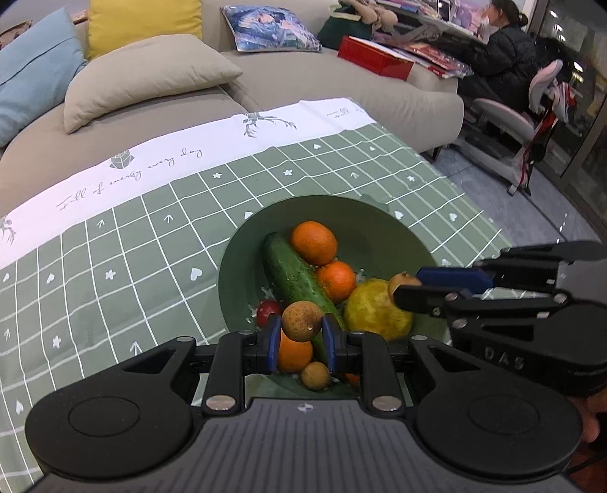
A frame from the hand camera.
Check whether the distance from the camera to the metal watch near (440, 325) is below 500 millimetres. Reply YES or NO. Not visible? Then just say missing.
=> missing
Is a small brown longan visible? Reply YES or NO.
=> YES
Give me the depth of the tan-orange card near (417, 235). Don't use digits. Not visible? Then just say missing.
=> missing
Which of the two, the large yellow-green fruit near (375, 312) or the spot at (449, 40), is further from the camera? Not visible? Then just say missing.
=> the spot at (449, 40)
